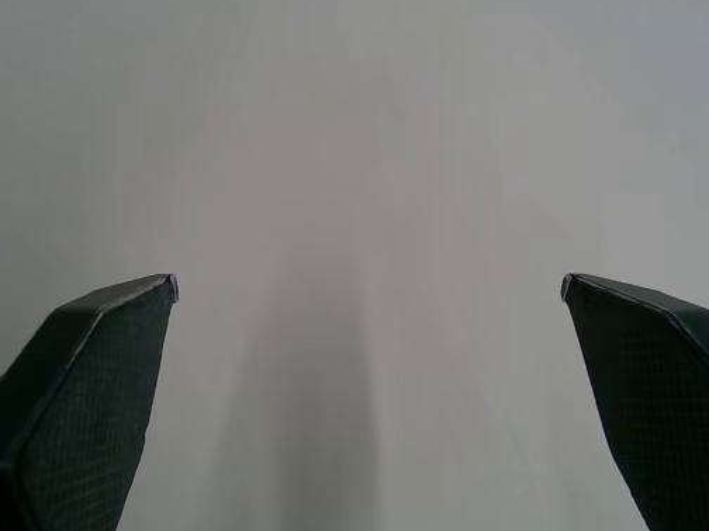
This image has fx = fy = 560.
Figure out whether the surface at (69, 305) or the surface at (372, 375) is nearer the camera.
the surface at (69, 305)

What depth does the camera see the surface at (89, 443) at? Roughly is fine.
7 centimetres

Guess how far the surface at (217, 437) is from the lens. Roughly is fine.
13 centimetres

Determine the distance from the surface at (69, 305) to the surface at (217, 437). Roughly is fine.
7 centimetres

